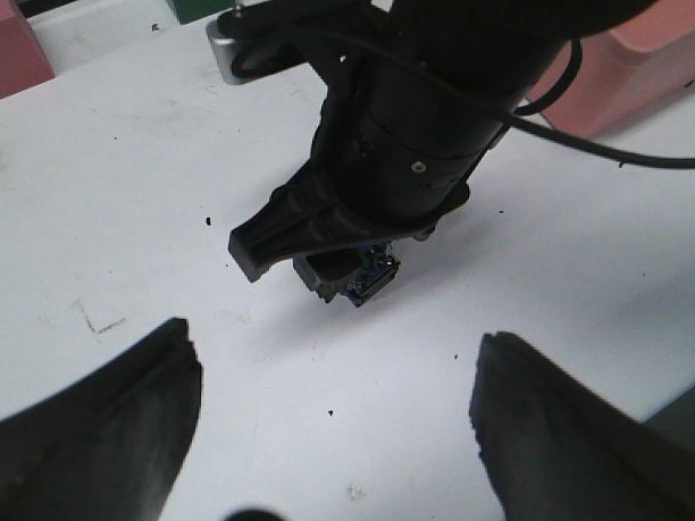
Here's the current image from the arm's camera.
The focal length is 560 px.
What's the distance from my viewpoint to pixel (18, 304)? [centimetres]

About 34.5 centimetres.

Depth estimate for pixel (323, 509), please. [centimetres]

About 30.1 centimetres.

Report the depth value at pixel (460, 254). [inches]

About 14.3 inches.

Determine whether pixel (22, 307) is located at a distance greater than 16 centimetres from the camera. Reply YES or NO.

YES.

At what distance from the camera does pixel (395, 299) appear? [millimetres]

About 350 millimetres.

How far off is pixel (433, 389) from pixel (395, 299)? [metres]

About 0.059 metres.

